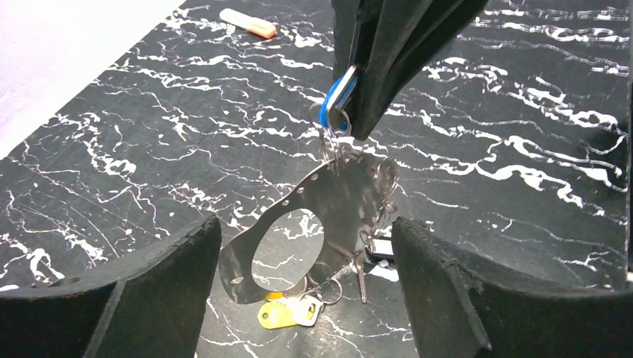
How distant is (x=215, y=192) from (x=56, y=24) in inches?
14.55

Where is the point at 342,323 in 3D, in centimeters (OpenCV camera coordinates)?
(2.7, 11.9, 27.1)

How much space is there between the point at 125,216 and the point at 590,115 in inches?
20.92

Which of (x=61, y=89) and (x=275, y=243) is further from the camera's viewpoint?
(x=61, y=89)

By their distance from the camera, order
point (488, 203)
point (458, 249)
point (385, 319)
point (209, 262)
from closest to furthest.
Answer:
point (458, 249)
point (209, 262)
point (385, 319)
point (488, 203)

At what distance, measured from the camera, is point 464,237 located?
0.982 ft

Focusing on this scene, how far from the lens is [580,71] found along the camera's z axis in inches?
15.52

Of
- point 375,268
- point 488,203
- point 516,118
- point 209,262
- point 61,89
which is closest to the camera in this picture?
point 209,262

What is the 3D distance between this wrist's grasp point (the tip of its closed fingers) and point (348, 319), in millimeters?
161

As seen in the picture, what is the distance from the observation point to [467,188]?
32.6 centimetres

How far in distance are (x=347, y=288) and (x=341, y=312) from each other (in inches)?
0.83

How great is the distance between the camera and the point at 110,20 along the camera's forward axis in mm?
524

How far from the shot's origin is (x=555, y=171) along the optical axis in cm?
32.5

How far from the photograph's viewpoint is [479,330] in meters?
0.071

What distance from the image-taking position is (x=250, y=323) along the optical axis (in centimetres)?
28.0

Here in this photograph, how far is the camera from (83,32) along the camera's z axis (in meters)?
0.495

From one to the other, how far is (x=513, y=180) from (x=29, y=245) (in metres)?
0.521

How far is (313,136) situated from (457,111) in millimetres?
174

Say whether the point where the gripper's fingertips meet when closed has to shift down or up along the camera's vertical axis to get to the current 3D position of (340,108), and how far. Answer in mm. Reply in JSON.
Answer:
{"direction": "up", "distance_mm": 46}

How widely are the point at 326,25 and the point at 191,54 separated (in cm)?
22.0

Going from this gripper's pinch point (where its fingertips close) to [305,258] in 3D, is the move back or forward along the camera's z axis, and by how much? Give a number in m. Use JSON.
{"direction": "forward", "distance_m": 0.156}

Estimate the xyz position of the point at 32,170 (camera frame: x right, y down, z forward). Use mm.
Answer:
(-362, -15, 415)

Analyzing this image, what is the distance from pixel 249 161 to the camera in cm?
37.8

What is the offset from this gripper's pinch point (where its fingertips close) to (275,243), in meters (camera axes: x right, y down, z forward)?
(-0.032, 0.043, 0.169)

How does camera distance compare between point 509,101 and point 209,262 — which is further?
point 509,101

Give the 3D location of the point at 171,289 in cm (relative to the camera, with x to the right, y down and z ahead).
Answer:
(-4.1, 3.1, 9.4)
